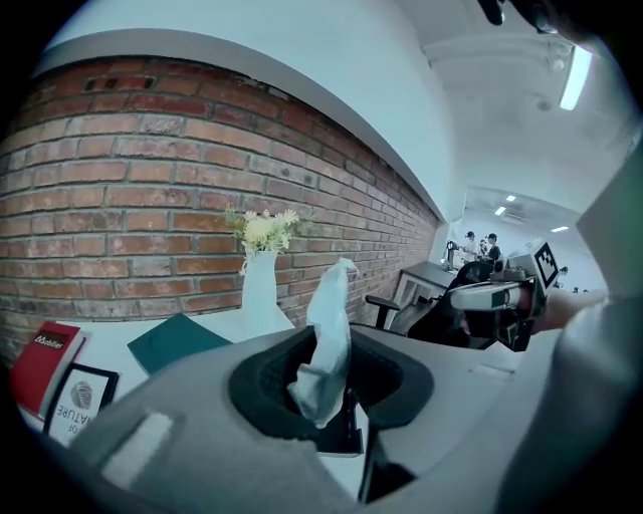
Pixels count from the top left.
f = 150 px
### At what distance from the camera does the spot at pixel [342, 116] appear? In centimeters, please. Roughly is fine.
40 centimeters.

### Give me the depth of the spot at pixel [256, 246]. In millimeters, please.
298 millimeters.

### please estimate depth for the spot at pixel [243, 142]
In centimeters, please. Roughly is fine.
33 centimeters.

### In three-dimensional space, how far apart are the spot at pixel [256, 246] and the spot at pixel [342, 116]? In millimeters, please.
491 millimeters.

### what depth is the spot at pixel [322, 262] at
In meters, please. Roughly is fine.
0.64 meters.

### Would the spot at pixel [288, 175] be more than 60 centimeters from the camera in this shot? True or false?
False.

